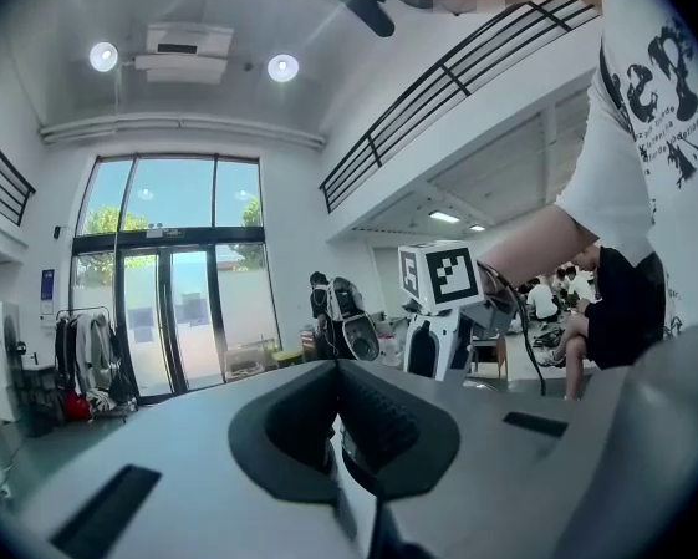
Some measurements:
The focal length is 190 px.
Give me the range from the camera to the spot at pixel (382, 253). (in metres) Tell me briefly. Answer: The distance between the lens and the spot at pixel (382, 253) is 5.540 metres.
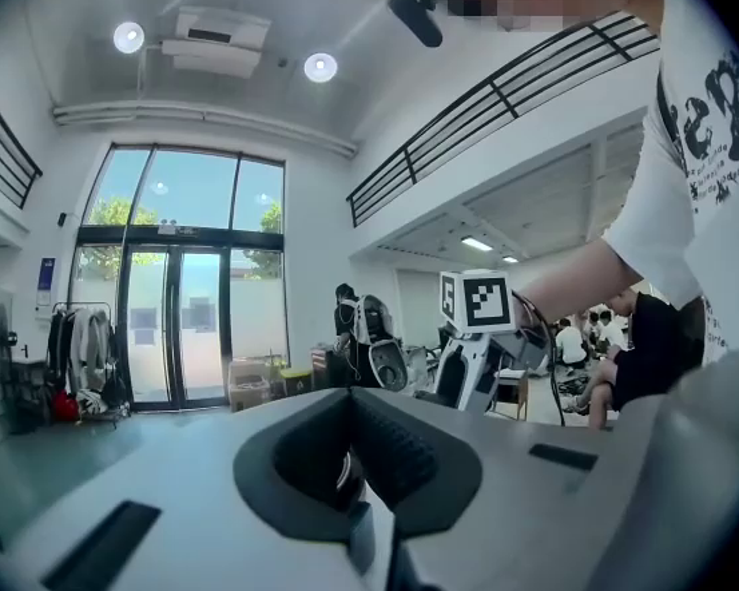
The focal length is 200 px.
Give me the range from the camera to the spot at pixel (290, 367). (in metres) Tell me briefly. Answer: The distance between the lens and the spot at pixel (290, 367) is 3.410 metres.
